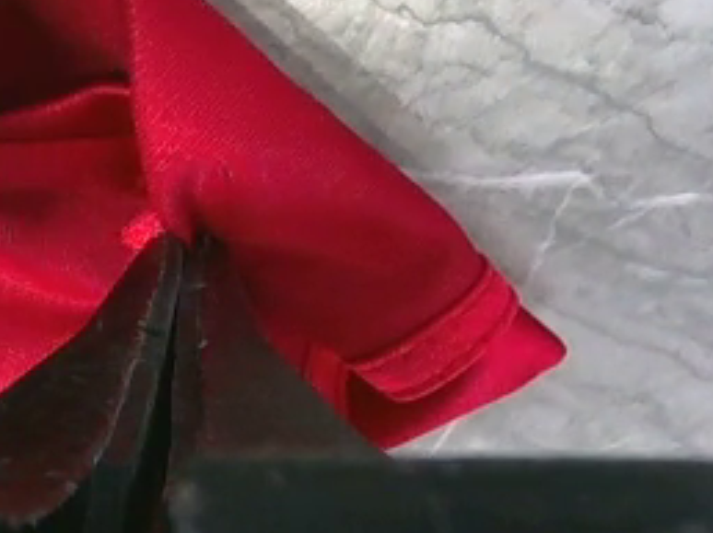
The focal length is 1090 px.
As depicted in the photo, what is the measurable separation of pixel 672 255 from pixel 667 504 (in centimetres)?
12.7

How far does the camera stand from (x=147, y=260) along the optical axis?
0.436ft

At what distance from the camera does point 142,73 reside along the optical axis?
0.423 ft

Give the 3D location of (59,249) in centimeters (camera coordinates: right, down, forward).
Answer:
(-4.0, -0.2, 14.4)

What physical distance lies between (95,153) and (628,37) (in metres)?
0.07

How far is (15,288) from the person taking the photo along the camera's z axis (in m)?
0.15

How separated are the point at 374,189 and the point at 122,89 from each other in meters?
0.04

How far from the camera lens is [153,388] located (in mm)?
94

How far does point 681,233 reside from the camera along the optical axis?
0.509 ft

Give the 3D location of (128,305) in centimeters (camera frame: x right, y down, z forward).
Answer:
(-2.5, 0.4, 11.6)

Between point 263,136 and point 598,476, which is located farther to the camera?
point 263,136

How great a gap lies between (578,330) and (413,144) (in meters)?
0.04

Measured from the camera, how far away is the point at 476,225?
15.5 cm

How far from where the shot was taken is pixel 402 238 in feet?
0.47

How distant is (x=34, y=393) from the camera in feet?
0.30

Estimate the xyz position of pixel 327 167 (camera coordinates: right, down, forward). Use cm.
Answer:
(-0.4, -1.3, 13.8)

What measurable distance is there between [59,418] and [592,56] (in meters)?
0.09

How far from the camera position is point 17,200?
5.51 inches
